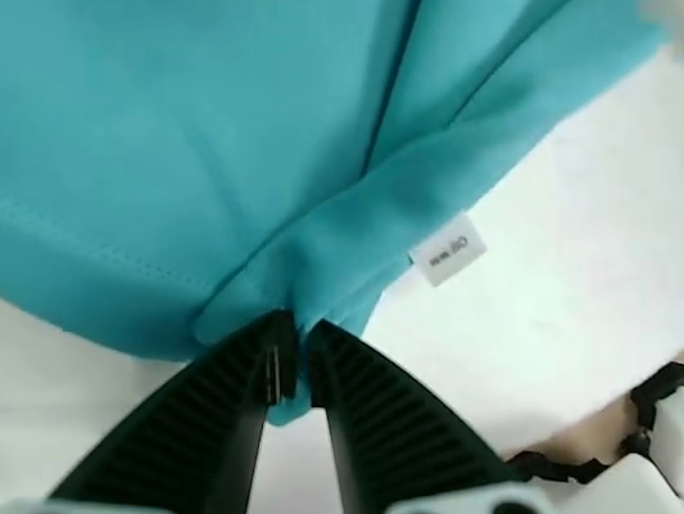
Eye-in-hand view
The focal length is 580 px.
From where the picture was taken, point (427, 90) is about 5 in away.
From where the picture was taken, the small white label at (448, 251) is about 6 in away.
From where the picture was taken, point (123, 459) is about 3 in away.
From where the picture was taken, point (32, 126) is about 5 in away.
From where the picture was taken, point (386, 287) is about 6 in away.
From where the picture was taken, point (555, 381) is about 7 in away.
